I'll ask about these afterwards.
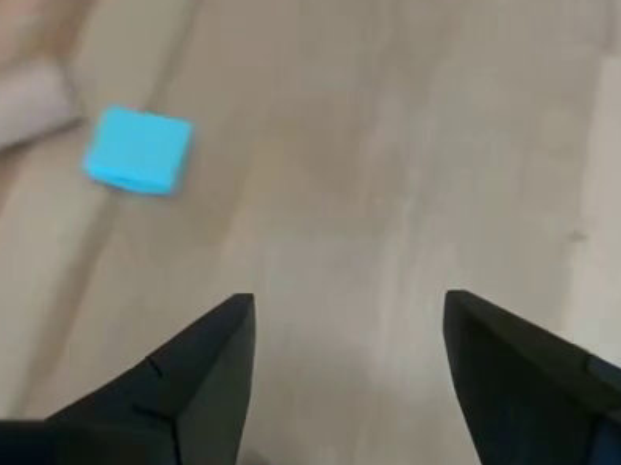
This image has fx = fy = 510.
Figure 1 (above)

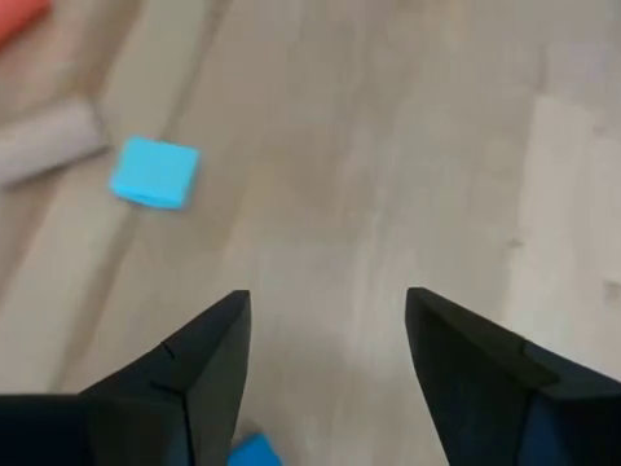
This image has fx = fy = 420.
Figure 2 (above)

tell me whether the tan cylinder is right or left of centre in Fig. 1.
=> Left.
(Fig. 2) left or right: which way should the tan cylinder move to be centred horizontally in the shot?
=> Right.
